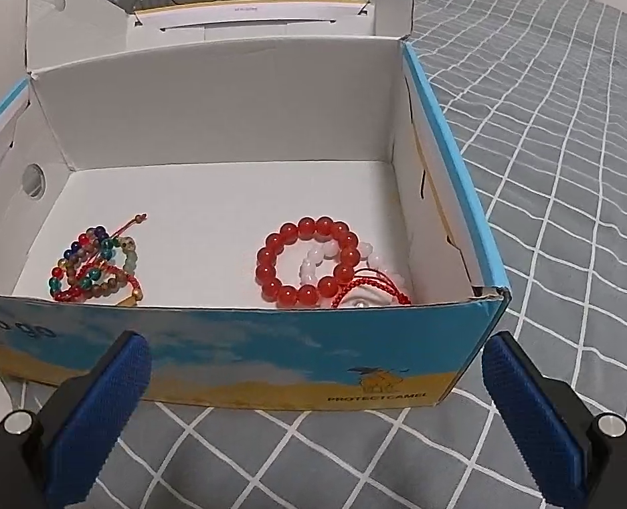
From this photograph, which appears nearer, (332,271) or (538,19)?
(332,271)

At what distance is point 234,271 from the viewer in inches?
11.41

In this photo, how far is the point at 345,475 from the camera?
196 mm

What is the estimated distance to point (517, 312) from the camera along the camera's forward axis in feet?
0.838

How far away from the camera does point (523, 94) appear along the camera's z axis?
1.621 feet

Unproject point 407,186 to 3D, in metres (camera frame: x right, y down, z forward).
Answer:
(0.069, -0.049, 0.294)

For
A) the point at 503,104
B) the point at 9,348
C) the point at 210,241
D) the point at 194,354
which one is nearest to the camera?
the point at 194,354

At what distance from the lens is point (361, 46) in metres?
0.281

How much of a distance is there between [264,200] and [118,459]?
22.6cm

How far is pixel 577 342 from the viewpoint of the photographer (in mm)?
235

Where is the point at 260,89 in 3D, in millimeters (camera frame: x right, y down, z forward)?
(-43, -132, 311)

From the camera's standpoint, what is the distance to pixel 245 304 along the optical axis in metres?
0.271

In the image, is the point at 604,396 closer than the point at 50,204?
Yes

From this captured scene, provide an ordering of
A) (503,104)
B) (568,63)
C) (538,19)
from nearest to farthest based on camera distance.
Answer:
(503,104) → (568,63) → (538,19)

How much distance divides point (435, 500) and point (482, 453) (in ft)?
0.122

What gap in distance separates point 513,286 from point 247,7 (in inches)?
18.20

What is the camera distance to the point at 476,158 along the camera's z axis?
37.2 centimetres

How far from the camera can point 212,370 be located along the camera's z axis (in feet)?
0.583

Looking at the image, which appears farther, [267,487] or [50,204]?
[50,204]

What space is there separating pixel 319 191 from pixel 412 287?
118 millimetres

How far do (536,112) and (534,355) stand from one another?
363mm

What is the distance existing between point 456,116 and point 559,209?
177 millimetres

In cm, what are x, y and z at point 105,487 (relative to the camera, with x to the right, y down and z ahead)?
(-12.7, 14.6, 20.1)
